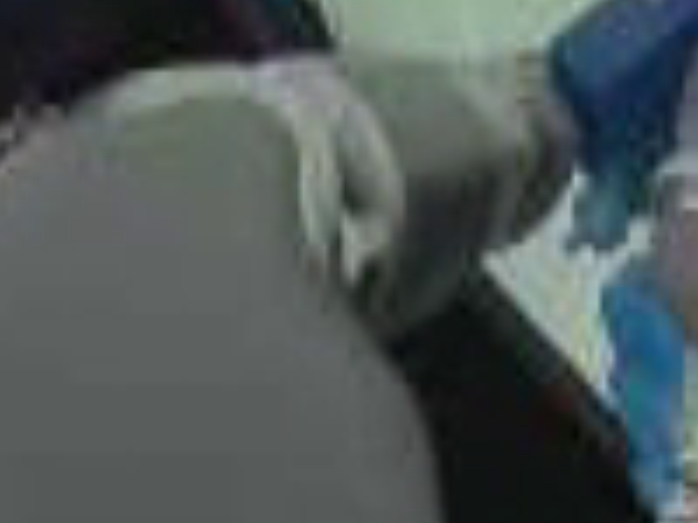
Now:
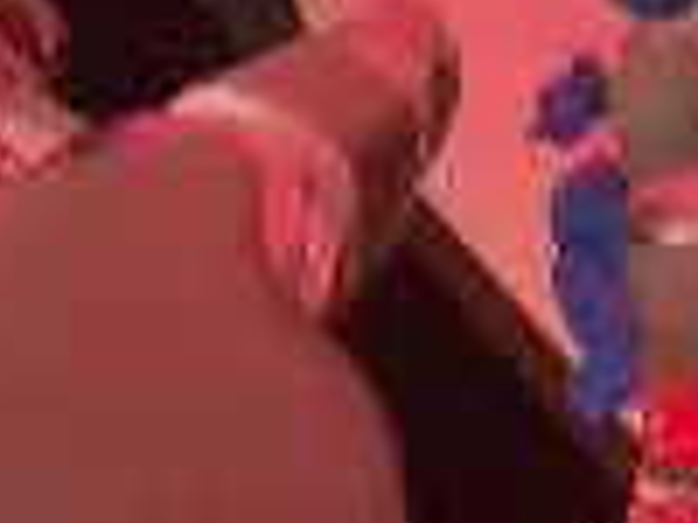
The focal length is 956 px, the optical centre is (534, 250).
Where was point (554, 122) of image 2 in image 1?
[595, 232]
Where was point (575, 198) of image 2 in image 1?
[623, 300]
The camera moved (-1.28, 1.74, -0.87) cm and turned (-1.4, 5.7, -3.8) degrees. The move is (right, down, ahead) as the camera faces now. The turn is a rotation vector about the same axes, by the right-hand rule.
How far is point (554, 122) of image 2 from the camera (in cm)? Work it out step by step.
Same point in image 1: (595, 232)
Lens distortion: too large to triangulate
Estimated depth ≈ 22.3 cm
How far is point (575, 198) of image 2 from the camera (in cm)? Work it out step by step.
Same point in image 1: (623, 300)
Lens distortion: too large to triangulate
Estimated depth ≈ 24.5 cm
